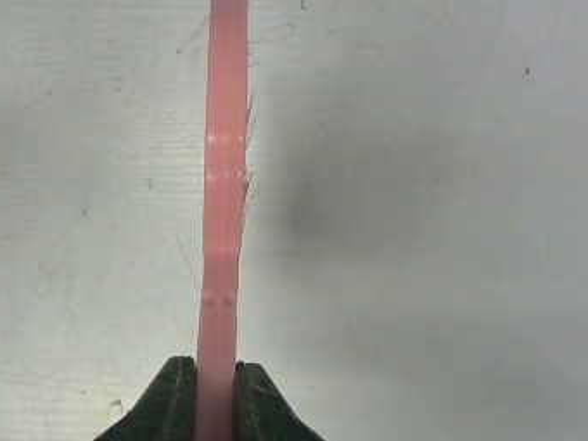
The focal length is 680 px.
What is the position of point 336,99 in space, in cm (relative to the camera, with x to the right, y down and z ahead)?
(2.0, -5.9, 34.4)

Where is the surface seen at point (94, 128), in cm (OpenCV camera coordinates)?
(-10.3, -4.7, 34.7)

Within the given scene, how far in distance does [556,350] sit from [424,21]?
0.171m

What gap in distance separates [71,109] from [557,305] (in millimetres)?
260

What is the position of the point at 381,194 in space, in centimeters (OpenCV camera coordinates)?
(4.2, -1.2, 34.2)

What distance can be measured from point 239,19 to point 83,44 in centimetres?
20.1

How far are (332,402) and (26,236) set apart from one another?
18.0 centimetres

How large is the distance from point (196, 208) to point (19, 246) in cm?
9.6

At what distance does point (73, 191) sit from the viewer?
346 mm

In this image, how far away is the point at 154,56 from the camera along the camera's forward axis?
0.347 meters

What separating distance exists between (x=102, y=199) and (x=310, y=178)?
106mm

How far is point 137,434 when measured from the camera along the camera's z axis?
3.64 inches

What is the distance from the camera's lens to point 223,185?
156 millimetres

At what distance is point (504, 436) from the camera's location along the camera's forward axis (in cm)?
33.8

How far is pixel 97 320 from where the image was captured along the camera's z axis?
0.344 meters

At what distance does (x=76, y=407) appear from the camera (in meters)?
0.344

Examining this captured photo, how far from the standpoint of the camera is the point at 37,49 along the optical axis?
1.143ft

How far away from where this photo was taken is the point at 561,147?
34.0cm
